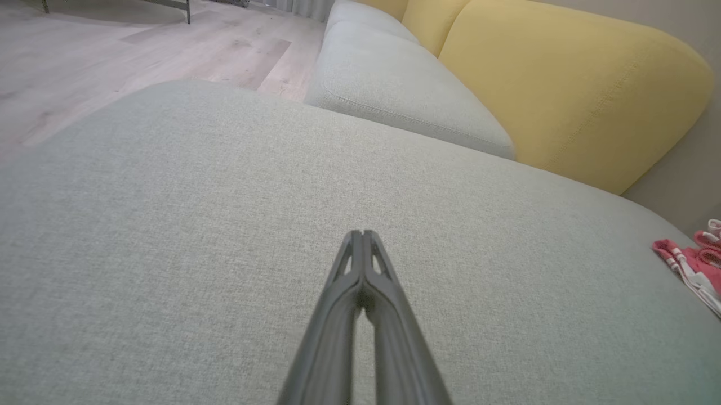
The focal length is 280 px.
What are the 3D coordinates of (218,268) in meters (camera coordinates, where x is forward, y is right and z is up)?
(0.190, -0.099, -0.038)

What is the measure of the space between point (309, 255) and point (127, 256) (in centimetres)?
12.2

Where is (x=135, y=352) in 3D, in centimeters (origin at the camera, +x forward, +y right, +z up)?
(14.6, -12.5, -7.6)

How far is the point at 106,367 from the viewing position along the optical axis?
13.8cm

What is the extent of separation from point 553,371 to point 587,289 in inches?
4.67

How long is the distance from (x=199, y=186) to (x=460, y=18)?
158.1 centimetres

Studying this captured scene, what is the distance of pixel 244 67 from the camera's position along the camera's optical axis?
4.824ft

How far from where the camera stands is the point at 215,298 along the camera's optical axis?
176 mm

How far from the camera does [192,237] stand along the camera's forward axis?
0.656 feet

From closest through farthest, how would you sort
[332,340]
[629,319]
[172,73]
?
[332,340] → [629,319] → [172,73]

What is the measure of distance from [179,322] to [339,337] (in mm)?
148

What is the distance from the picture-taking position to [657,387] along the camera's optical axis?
0.226 m

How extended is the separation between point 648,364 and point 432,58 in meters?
1.341

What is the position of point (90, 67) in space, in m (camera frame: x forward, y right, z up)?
(1.035, -1.077, 0.590)

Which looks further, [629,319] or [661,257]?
[661,257]

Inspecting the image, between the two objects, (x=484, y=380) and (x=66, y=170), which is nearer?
(x=484, y=380)

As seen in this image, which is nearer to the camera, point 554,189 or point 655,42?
point 554,189

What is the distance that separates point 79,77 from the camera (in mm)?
968

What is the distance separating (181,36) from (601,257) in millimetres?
2110

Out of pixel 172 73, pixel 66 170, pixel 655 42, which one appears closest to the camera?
pixel 66 170

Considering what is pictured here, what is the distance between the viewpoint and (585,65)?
0.633 m

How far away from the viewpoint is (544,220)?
1.146ft

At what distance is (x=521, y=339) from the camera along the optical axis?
8.62 inches
